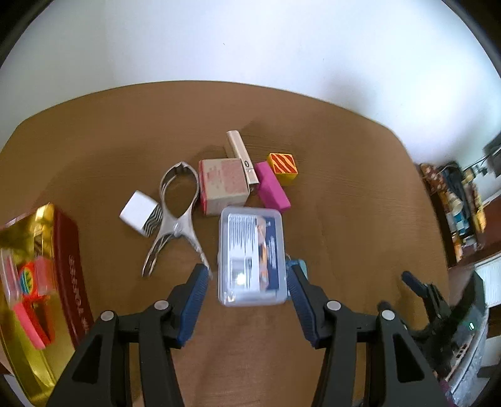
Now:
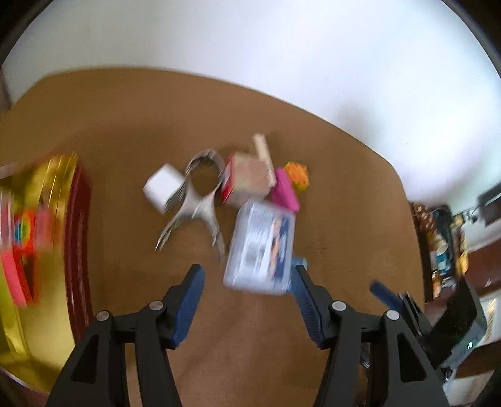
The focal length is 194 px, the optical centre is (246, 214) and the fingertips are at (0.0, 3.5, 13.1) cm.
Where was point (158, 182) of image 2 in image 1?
[133, 209]
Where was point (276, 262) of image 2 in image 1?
[268, 269]
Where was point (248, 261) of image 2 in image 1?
[236, 276]
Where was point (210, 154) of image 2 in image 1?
[182, 166]
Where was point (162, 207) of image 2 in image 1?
[144, 230]
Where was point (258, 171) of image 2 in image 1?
[233, 172]
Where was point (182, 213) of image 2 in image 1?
[162, 234]
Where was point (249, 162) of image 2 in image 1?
[222, 164]
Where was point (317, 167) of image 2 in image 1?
[306, 151]
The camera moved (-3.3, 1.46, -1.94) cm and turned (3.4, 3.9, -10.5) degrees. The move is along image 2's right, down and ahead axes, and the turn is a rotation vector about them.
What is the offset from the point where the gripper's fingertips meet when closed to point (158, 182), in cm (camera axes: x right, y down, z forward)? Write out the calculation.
Same point in image 1: (133, 209)
Lens distortion: too large to triangulate
Estimated depth ≈ 18.1 cm
Right of the camera ≈ -9.0 cm
Down from the camera ≈ -3.2 cm
From the fingertips = (right, down, depth) − fingertips = (-9.0, -3.2, 18.1) − (0.0, 3.5, 13.1) = (-9.0, -6.7, 5.0) cm
Would the fingertips close on that exact spot? no
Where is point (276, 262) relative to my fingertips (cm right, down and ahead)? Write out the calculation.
Same point in image 1: (268, 269)
Lens distortion: small
Without the rotation = (268, 269) rotated by (-3.4, -3.9, 10.5) degrees = (243, 283)
Parallax in x = 243 − 276 = -33 px
Pixels from centre = 243 − 246 = -3 px
Depth = (focal length × move right − pixels from centre × move ahead) ÷ parallax = (194 × (-3.3) − (-3) × (-1.94)) ÷ (-33) = (-640.2 − 5.82) ÷ (-33) = -646.02 ÷ (-33) = 19.6 cm
Right of the camera ≈ 3.1 cm
Down from the camera ≈ 5.0 cm
From the fingertips = (right, down, depth) − fingertips = (3.1, 5.0, 19.6) − (0.0, 3.5, 13.1) = (3.1, 1.5, 6.5) cm
Would the fingertips close on that exact spot? no
